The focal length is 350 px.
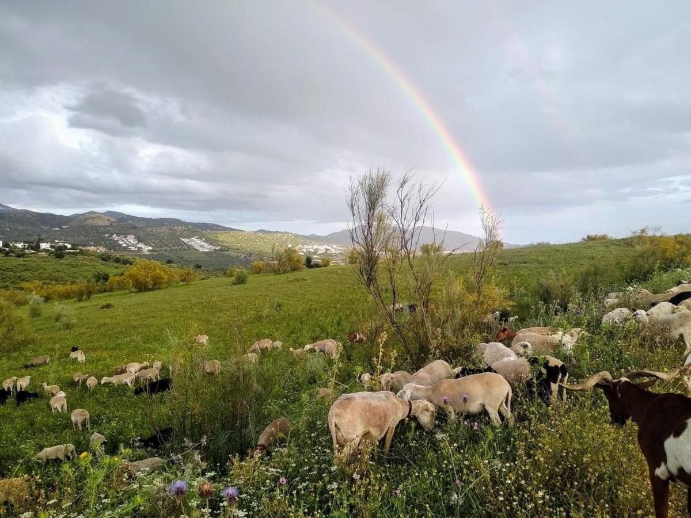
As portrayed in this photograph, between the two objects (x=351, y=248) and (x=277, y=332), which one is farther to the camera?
(x=277, y=332)

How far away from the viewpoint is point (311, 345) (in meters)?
12.0

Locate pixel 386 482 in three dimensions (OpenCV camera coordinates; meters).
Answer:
(0.39, 2.17, 3.38)

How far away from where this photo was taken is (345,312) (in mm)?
17594

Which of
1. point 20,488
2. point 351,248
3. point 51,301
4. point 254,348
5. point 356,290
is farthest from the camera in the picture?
point 51,301

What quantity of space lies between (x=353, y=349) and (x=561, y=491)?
8376 millimetres

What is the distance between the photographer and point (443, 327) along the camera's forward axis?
816 cm

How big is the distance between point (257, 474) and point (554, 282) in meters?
13.4

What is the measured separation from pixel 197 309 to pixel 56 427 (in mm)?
15818

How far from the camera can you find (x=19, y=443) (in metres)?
6.63

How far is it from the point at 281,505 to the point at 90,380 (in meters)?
10.0

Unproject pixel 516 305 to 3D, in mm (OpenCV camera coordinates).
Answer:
(6102, 1657, 12430)

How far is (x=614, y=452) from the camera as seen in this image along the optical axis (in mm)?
3066

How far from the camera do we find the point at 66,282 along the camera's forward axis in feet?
185

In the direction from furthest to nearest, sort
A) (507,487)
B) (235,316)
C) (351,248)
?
1. (351,248)
2. (235,316)
3. (507,487)

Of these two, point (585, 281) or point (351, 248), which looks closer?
point (351, 248)

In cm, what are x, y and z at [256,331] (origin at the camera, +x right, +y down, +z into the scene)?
(-392, 321, 1534)

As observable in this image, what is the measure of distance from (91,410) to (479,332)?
9844 millimetres

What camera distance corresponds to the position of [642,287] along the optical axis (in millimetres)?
11523

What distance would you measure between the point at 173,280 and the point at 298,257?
1575cm

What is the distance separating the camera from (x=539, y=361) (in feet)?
15.8

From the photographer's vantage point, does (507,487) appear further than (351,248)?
No

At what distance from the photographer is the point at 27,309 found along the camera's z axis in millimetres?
27297
